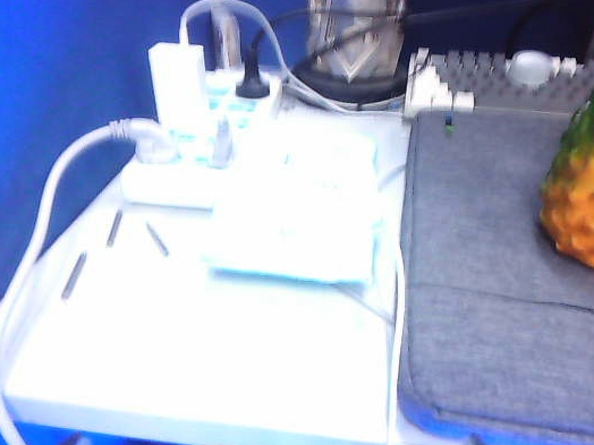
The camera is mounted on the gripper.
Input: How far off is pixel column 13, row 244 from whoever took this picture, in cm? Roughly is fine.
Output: About 36 cm
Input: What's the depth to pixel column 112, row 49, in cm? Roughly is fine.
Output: About 46 cm
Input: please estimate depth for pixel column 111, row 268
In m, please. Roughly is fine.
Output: About 0.38 m
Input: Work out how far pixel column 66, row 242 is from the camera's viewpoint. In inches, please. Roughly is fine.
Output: About 16 in
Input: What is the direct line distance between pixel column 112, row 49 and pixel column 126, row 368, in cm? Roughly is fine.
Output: About 29 cm
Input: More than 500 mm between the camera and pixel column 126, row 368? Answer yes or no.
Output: No
